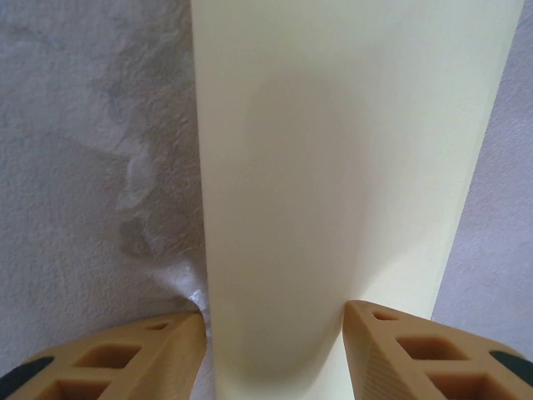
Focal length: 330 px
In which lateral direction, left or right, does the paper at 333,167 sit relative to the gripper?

Right.

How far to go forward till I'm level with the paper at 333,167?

0.9 centimetres.

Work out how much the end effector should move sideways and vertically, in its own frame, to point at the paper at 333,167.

1.7 centimetres to the right / 4.3 centimetres up.

